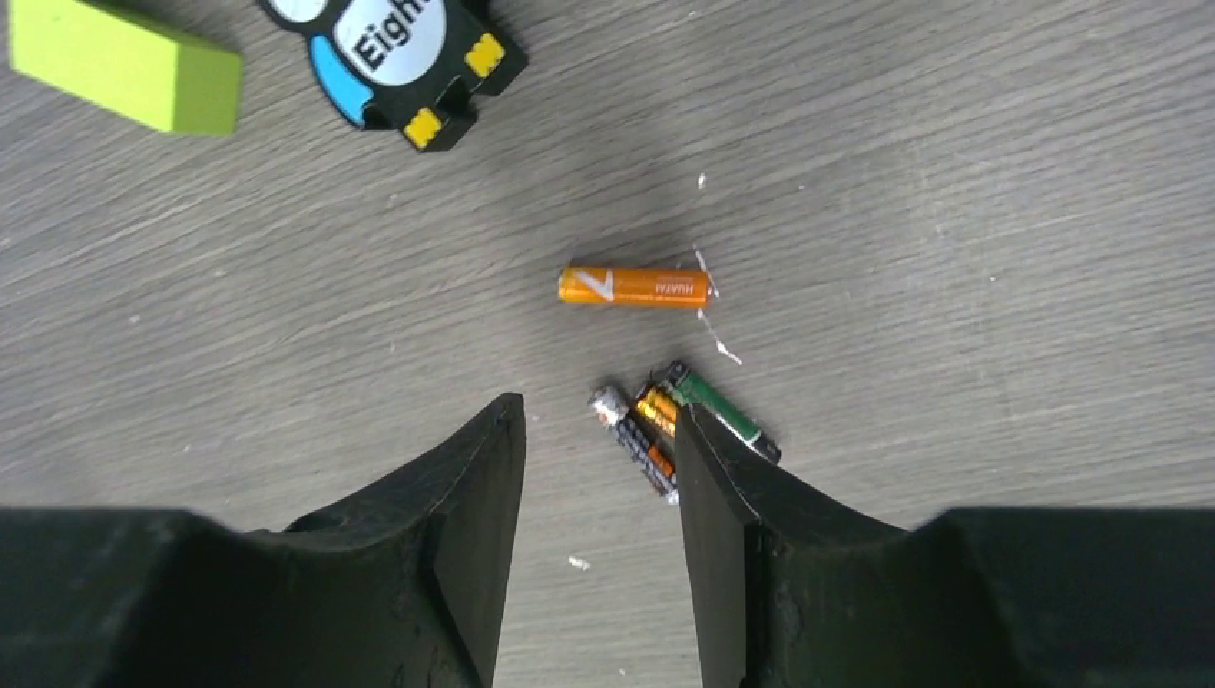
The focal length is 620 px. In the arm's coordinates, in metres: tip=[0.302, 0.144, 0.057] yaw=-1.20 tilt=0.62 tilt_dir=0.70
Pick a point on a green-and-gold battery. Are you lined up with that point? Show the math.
Green-and-gold battery: pixel (685, 386)
Spot straight below the gripper: (634, 360)
Gap right in the image ≈ 0.017 m
Gap up in the image ≈ -0.006 m
Image right, in the arm's axes = (cos(yaw), sin(yaw)) = (cos(-1.20), sin(-1.20)) = (0.362, -0.932)
Image up, in the arm's axes = (-sin(yaw), cos(yaw)) = (0.932, 0.362)
Move = gap right × image right + gap up × image up = 0.017 × (0.362, -0.932) + (-0.006) × (0.932, 0.362) = (0.001, -0.018) m
Target = tip + move = (0.302, 0.144) + (0.001, -0.018) = (0.303, 0.126) m
Distance to move = √(0.001² + (-0.018)²) = 0.018 m
Lined up (within 0.02 m)? 0.018 < 0.02, so yes
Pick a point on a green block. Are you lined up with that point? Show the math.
Green block: pixel (115, 58)
Spot straight below the gripper: (634, 360)
Gap right in the image ≈ -0.136 m
Gap up in the image ≈ 0.085 m
Image right, in the arm's axes = (cos(yaw), sin(yaw)) = (cos(-1.20), sin(-1.20)) = (0.362, -0.932)
Image up, in the arm's axes = (-sin(yaw), cos(yaw)) = (0.932, 0.362)
Move = gap right × image right + gap up × image up = -0.136 × (0.362, -0.932) + 0.085 × (0.932, 0.362) = (0.030, 0.158) m
Target = tip + move = (0.302, 0.144) + (0.030, 0.158) = (0.332, 0.302) m
Distance to move = √(0.030² + 0.158²) = 0.161 m
Lined up (within 0.02 m)? 0.161 ≥ 0.02, so no
